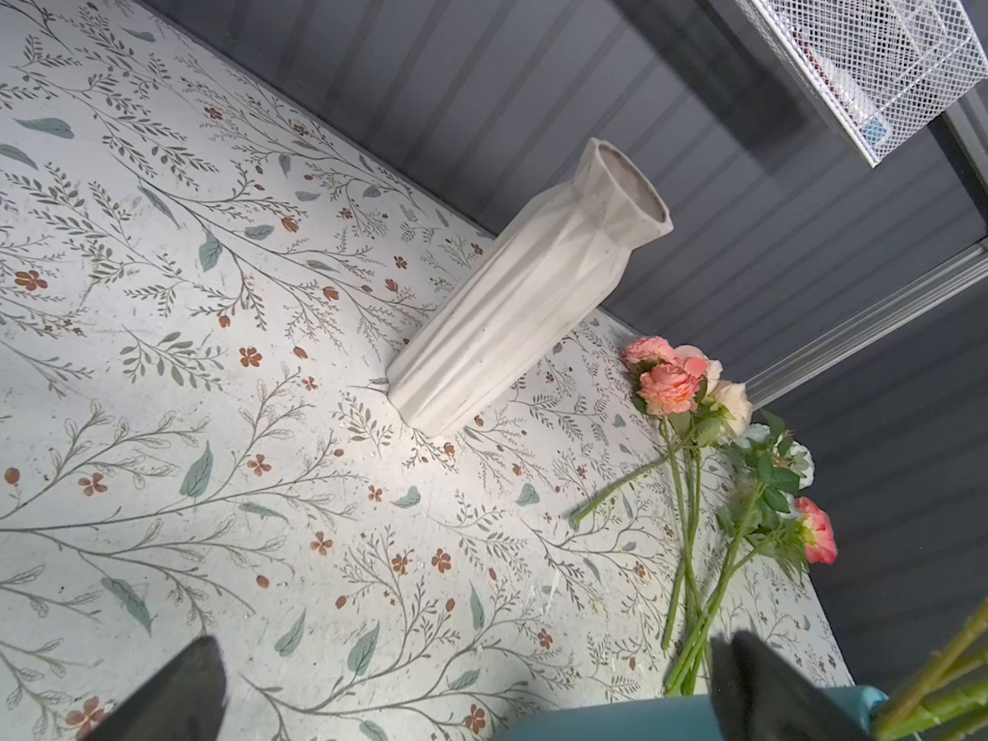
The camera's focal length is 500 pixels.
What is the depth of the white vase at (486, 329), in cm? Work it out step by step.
Actual size: about 24.6 cm
Edges: (401, 417), (642, 173)
Size in the image = sqrt((642 - 401)^2 + (417 - 173)^2) = 343 px
Distance from the camera = focal length * actual size / size in the image = 500 * 24.6 / 343 = 35.9 cm
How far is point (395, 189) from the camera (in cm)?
60.0
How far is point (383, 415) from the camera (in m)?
0.414
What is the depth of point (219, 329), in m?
0.361
